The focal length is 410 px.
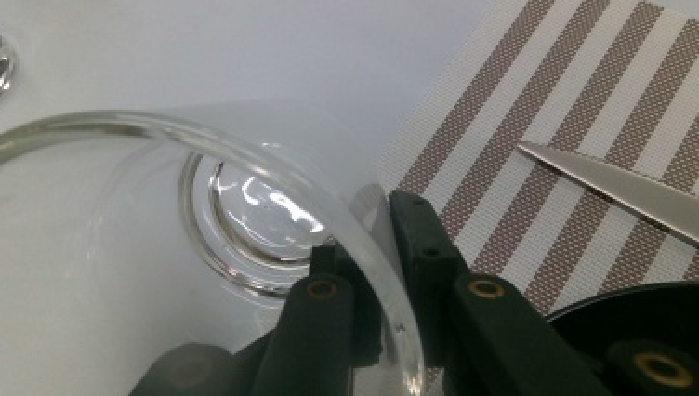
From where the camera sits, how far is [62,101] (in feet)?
0.752

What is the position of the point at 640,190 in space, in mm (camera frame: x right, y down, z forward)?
(121, -3, 169)

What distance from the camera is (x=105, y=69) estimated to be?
233mm

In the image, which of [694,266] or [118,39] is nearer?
[694,266]

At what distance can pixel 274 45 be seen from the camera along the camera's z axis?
22.1cm

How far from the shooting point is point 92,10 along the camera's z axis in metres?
0.250

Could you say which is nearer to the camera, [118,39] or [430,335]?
[430,335]

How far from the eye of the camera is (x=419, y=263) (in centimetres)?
7.7

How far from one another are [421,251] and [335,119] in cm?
13.3

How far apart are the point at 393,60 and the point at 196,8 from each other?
125mm

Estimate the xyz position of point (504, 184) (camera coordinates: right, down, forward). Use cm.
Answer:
(6.9, -0.6, 18.0)

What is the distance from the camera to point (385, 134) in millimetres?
195

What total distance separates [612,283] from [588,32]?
122 millimetres

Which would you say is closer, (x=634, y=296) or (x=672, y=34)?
(x=634, y=296)

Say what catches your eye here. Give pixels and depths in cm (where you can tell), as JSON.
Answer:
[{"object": "tilted glass", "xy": [257, 220]}, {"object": "placemat", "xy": [553, 97], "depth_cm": 19.0}]

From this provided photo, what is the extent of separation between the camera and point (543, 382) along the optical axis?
50mm

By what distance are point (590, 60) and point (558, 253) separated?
97 mm

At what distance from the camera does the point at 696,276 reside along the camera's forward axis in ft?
0.519
